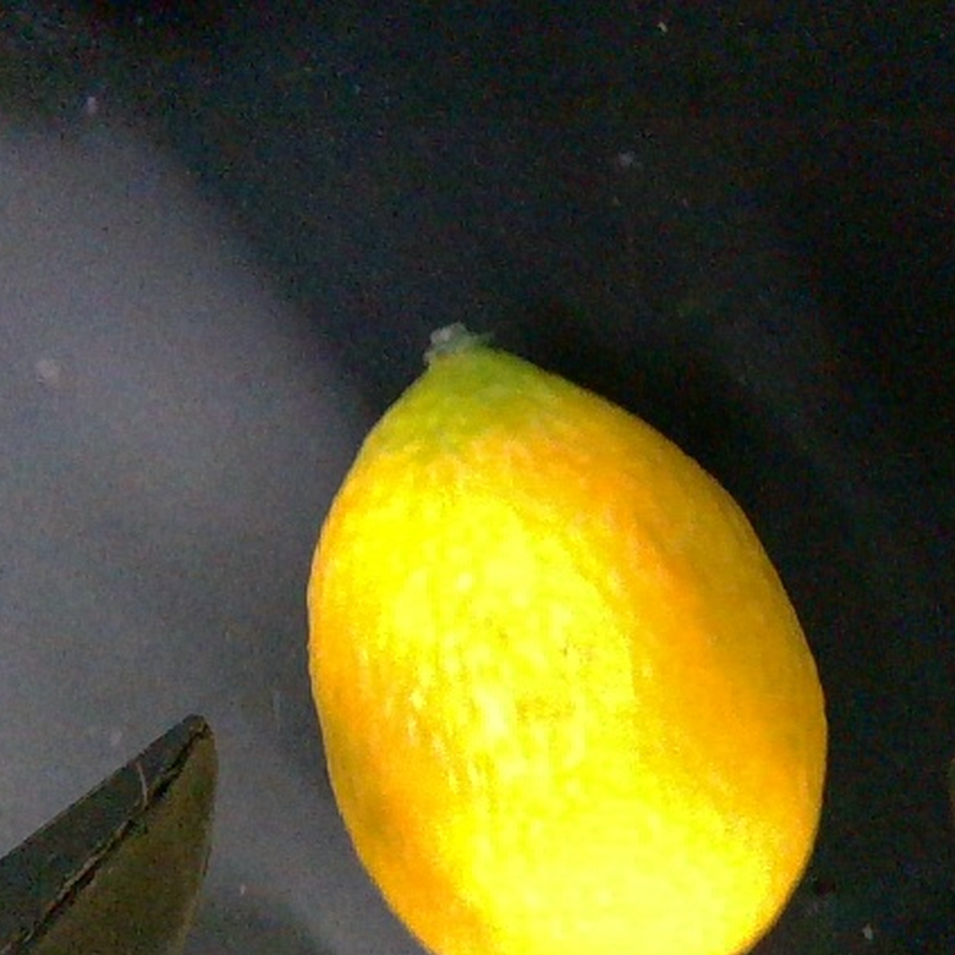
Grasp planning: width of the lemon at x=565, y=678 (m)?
0.067 m
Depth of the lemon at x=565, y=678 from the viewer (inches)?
3.5 in
